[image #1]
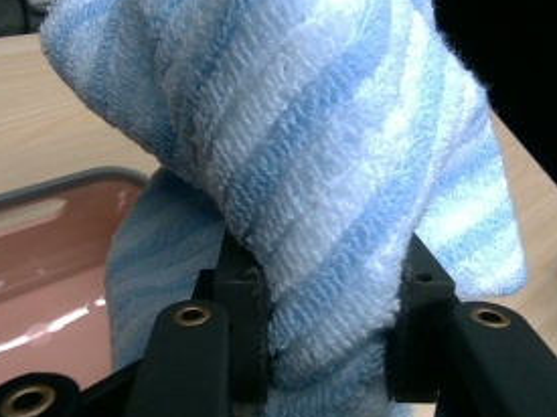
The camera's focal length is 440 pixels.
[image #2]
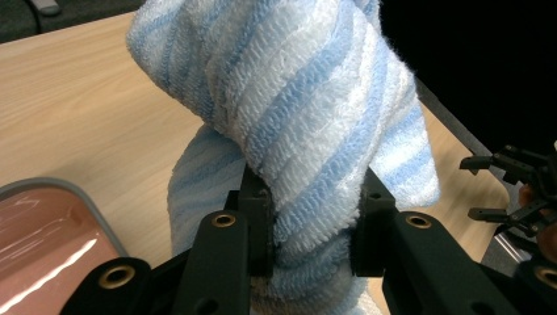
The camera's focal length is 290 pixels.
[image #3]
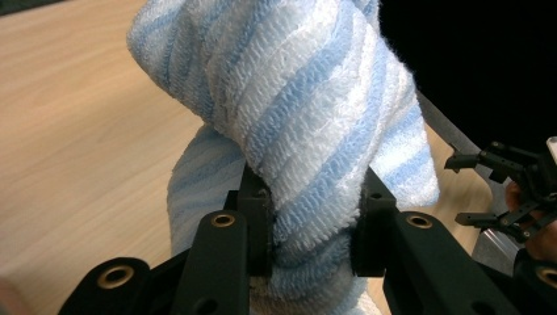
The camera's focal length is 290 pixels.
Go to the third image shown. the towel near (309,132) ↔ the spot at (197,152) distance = 3 in
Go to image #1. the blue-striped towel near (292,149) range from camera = 3 in
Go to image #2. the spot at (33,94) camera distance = 13 in
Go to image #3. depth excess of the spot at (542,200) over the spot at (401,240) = 10 in
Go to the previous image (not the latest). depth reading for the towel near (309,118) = 3 in
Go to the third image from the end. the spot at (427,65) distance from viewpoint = 3 in
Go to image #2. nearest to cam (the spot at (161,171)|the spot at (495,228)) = the spot at (161,171)
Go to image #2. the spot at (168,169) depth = 13 in
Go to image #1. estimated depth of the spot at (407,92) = 3 in
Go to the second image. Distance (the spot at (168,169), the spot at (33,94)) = 7 in
